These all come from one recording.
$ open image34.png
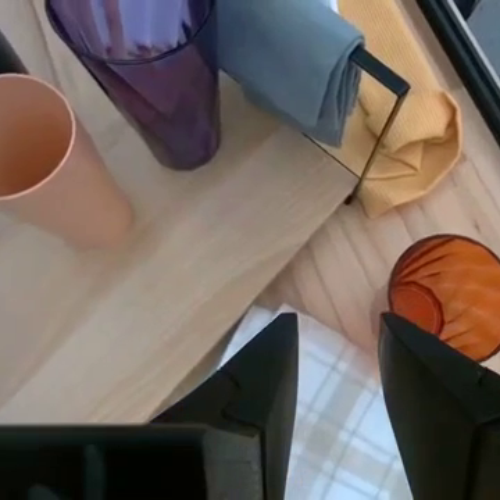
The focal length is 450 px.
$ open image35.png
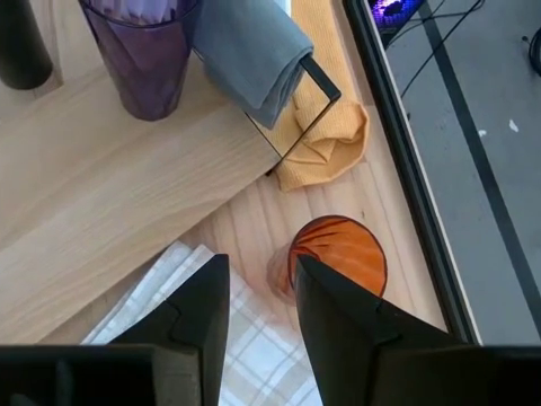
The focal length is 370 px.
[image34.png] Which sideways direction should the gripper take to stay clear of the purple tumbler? Right.
